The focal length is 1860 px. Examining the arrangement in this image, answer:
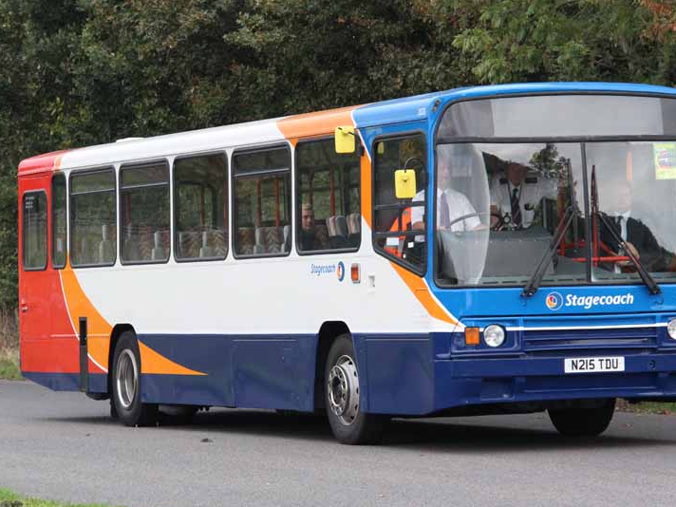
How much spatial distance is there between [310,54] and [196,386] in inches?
382

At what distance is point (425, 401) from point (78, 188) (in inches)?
316

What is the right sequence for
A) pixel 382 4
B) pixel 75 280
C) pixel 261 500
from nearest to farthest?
pixel 261 500 < pixel 75 280 < pixel 382 4

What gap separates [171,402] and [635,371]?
6021 mm

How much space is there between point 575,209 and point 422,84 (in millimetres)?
11161

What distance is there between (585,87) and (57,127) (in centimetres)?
1891

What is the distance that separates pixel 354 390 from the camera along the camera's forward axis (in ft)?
53.9

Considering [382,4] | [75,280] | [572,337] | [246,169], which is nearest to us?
[572,337]

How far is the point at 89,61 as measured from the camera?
31.8 metres

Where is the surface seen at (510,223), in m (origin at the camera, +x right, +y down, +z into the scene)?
(1.41, -0.24, 15.20)

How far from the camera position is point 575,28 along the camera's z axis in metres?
20.7

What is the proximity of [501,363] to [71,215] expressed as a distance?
8476mm

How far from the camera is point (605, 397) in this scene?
1535 cm

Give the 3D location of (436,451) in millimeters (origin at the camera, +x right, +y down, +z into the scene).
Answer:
(838, 1689, 15892)

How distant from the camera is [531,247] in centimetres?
1523

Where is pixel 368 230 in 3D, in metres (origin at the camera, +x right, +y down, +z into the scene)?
(0.27, -0.20, 16.17)

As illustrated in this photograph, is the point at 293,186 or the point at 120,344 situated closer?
the point at 293,186

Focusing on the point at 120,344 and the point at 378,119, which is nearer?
the point at 378,119

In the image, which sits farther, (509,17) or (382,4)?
(382,4)

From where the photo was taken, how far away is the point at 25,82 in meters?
33.3

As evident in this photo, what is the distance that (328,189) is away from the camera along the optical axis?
1687 centimetres

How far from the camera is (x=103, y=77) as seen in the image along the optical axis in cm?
3139

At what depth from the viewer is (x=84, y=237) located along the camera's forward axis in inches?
857
